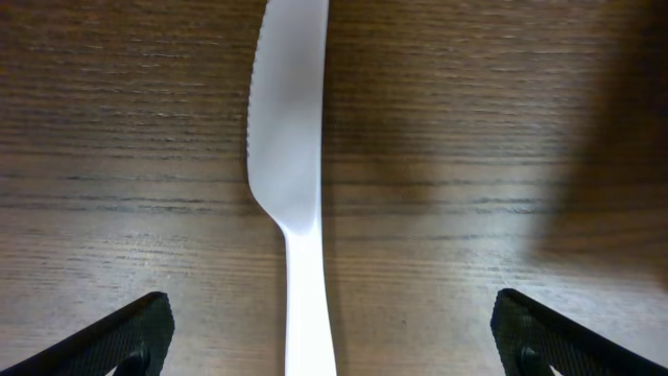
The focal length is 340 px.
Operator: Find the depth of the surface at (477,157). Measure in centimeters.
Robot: Roughly 10.7 centimeters
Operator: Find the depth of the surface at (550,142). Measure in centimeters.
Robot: Roughly 10.5 centimeters
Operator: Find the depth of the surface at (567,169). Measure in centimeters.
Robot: Roughly 10.9 centimeters
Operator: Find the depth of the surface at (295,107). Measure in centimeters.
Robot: Roughly 10.0 centimeters
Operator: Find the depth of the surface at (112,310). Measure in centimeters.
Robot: Roughly 13.6 centimeters
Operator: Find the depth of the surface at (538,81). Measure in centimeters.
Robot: Roughly 9.8 centimeters
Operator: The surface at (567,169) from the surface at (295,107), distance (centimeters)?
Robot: Roughly 8.9 centimeters
